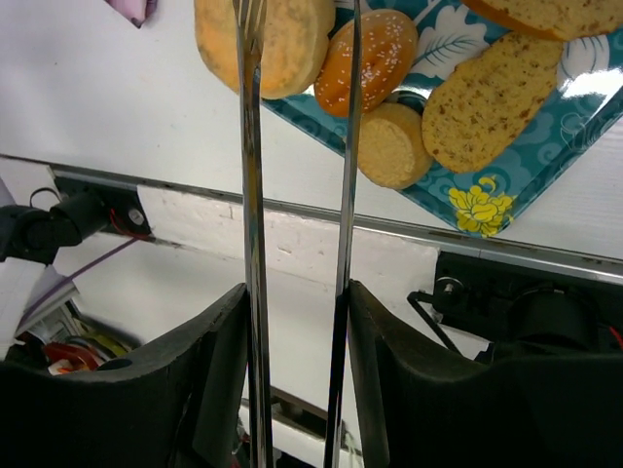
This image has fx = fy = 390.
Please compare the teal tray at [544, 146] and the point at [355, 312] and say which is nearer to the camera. The point at [355, 312]
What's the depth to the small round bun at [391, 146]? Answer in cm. Approx. 27.8 cm
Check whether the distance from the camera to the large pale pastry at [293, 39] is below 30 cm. Yep
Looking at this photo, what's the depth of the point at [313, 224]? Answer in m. Approx. 0.406 m
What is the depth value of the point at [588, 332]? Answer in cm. Approx. 26.8 cm
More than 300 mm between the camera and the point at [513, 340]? Nope
